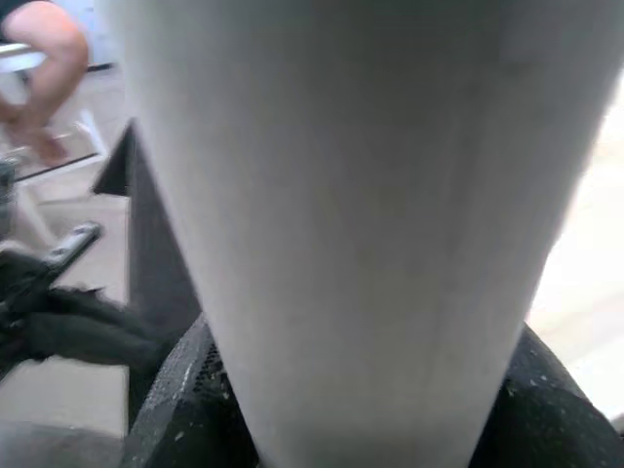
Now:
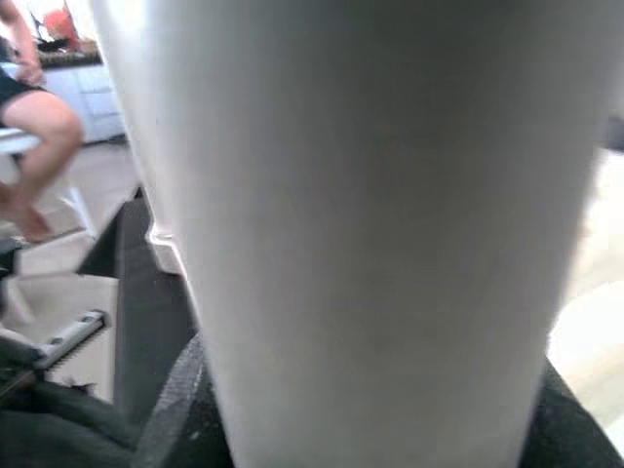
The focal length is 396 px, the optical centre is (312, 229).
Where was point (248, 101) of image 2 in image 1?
out of view
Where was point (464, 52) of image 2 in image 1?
out of view
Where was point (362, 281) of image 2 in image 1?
out of view
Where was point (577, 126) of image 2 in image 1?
out of view
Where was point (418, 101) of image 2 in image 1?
out of view
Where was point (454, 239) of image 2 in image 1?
out of view
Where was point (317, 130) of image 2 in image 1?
out of view
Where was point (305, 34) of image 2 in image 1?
out of view
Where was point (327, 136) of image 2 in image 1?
out of view
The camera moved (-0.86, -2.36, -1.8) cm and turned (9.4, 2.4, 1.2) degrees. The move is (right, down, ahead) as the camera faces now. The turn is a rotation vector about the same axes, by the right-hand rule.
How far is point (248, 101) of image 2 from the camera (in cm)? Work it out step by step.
Match in image 1: out of view, so can't triangulate
Depth by eye ~ 4.3 cm
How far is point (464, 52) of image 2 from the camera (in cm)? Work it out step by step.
Match in image 1: out of view, so can't triangulate
Depth by eye ~ 4.0 cm
